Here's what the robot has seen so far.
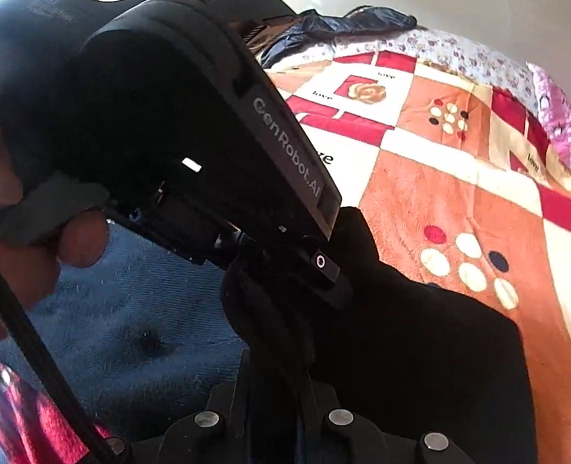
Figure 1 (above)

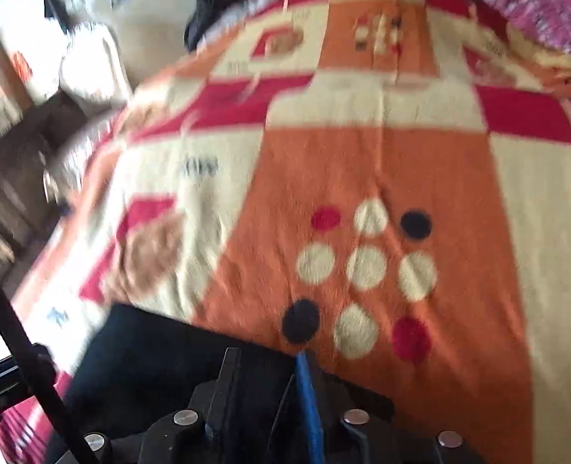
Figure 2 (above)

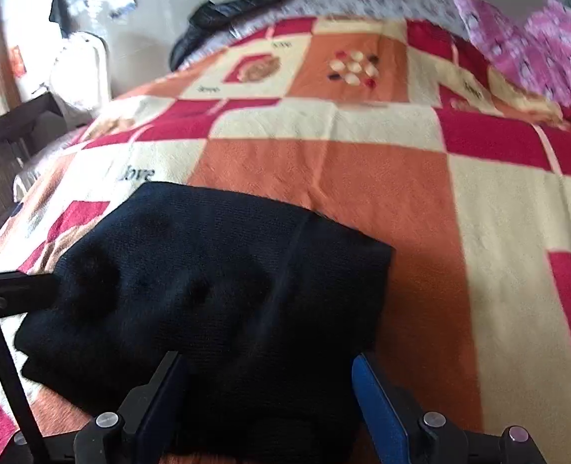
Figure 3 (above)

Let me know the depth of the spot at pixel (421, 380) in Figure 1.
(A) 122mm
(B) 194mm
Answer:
(A) 122mm
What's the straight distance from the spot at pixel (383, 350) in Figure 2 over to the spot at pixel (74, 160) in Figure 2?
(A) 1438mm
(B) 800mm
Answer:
(A) 1438mm
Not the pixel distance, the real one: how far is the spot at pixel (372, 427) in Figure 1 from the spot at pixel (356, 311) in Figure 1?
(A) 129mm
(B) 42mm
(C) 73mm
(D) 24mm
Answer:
(C) 73mm
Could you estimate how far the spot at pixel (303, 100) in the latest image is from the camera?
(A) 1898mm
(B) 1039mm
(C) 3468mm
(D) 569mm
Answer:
(D) 569mm
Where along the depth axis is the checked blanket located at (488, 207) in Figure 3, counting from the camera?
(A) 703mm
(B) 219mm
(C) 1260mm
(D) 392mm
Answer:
(B) 219mm
